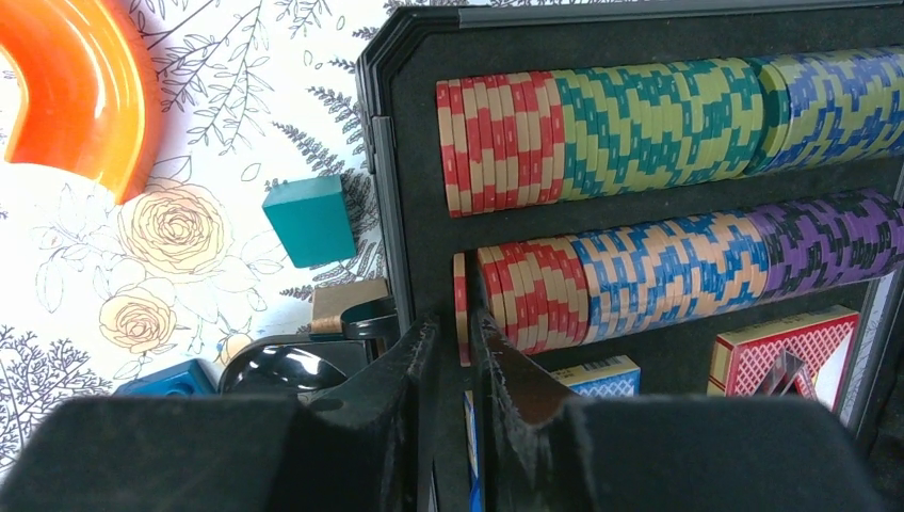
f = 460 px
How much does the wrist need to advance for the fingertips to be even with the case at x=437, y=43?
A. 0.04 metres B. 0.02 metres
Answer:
A
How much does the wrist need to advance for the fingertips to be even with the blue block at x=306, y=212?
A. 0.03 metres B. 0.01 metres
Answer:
A
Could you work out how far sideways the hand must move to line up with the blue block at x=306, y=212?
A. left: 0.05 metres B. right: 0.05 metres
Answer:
A
